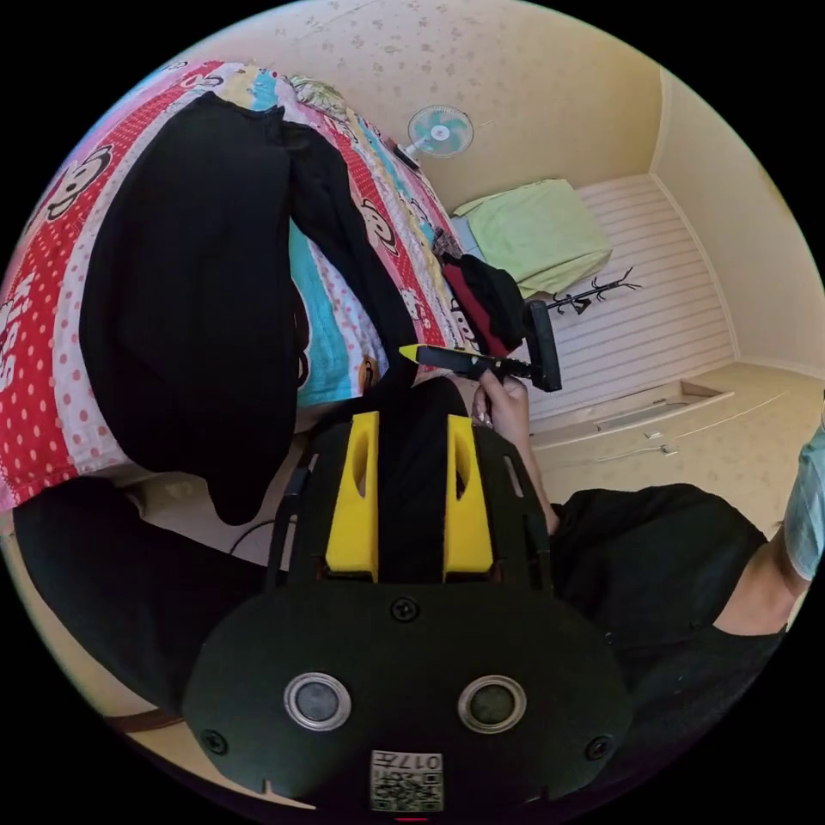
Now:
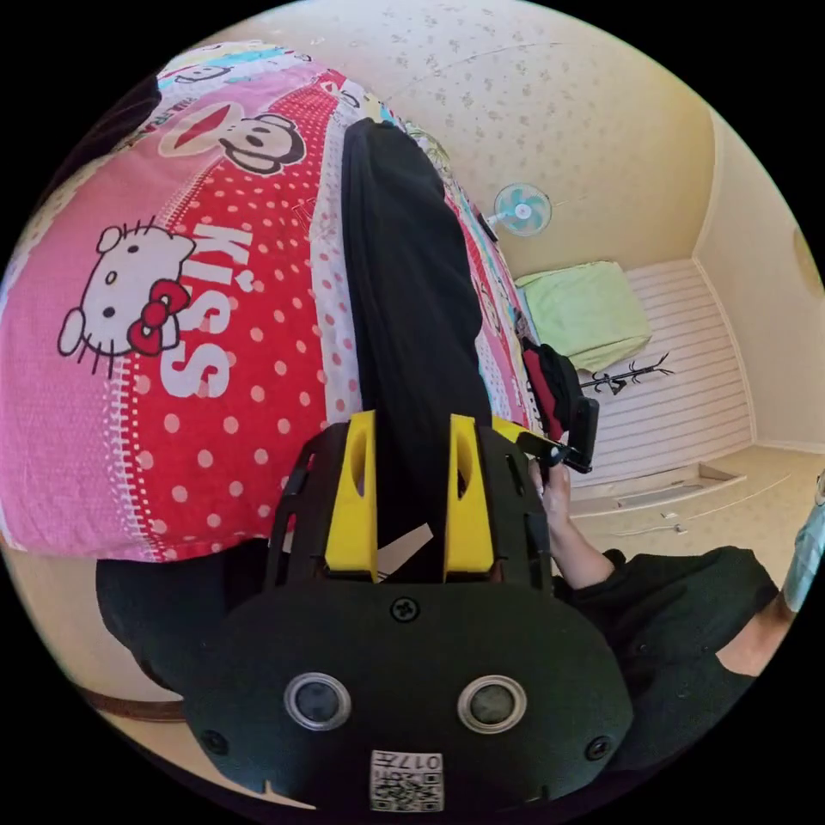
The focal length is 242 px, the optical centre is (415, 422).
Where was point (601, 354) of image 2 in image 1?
[559, 273]
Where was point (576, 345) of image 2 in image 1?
[529, 267]
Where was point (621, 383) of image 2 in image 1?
[585, 302]
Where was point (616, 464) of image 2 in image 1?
[590, 387]
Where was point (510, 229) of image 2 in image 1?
[429, 152]
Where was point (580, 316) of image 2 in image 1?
[530, 237]
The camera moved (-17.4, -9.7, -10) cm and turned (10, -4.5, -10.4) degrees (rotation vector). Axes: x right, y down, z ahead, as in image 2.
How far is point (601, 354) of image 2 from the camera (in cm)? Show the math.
In image 1: (559, 273)
Lens distortion: too large to triangulate
Depth ≈ 174.4 cm
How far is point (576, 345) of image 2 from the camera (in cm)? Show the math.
In image 1: (529, 267)
Lens distortion: too large to triangulate
Depth ≈ 178.7 cm
